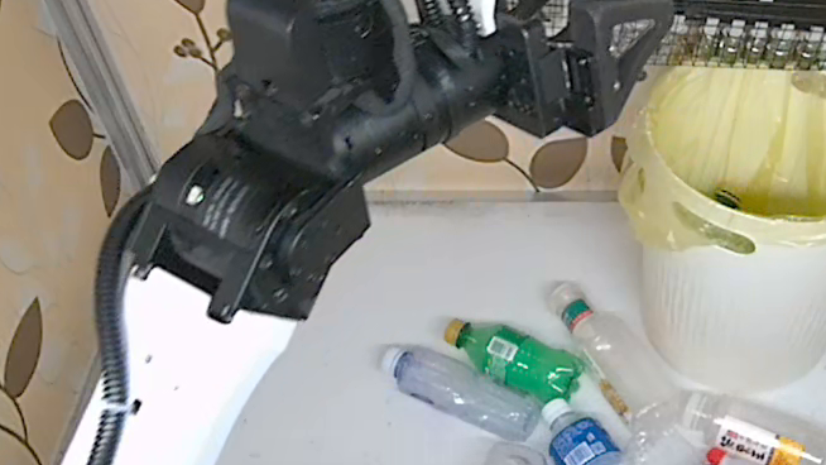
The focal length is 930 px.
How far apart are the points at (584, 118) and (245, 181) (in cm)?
17.4
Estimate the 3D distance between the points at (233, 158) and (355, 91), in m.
0.06
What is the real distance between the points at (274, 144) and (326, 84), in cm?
4.4
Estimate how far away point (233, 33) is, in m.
0.39
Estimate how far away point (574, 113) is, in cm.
48.9
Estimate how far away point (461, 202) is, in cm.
121.5
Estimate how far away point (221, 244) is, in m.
0.40
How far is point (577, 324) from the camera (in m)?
1.05
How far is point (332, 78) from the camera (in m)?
0.41
